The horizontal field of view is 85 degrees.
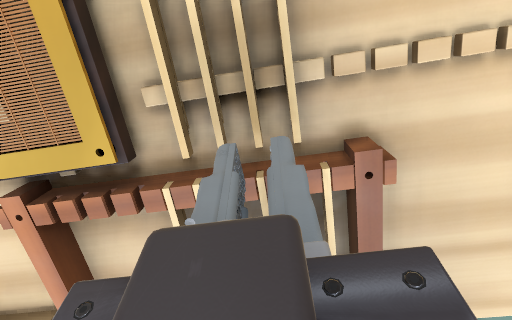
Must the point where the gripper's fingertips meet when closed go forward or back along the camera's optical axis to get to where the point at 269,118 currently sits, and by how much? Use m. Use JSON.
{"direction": "forward", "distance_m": 0.053}

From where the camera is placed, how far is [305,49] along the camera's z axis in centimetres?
19.3

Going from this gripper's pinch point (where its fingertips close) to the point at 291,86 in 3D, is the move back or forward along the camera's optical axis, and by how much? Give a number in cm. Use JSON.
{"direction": "forward", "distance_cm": 2.5}

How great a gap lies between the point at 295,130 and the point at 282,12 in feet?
0.24

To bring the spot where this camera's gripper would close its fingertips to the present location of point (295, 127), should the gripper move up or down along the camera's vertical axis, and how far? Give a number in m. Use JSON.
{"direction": "up", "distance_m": 0.023}

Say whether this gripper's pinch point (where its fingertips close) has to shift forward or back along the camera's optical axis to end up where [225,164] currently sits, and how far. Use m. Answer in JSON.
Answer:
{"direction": "back", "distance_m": 0.024}

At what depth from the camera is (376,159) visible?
18.8 centimetres

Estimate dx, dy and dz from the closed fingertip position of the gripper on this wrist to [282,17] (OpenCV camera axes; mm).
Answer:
(15, -86, 11)

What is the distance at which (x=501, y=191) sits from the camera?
8.81 inches

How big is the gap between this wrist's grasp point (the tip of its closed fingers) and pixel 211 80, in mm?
67

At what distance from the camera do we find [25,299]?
29.0cm

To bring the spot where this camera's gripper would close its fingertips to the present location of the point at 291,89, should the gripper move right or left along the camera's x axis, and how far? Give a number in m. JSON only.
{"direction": "right", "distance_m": 0.023}

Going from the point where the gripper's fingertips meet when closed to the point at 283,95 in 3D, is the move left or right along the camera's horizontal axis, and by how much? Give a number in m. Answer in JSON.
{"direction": "right", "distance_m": 0.019}

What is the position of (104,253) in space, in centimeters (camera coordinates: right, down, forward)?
(-14.2, 8.8, 26.4)

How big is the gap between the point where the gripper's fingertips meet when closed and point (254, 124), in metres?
0.04

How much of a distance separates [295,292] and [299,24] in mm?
185

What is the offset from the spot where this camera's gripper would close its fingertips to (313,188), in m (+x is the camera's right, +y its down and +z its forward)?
(0.040, 0.019, 0.039)

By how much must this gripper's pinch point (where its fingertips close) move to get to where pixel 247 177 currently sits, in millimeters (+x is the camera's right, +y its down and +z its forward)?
(-7, 12, 40)

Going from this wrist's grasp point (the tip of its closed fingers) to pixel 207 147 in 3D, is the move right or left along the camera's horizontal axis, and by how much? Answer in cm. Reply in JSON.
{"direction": "left", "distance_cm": 3.9}
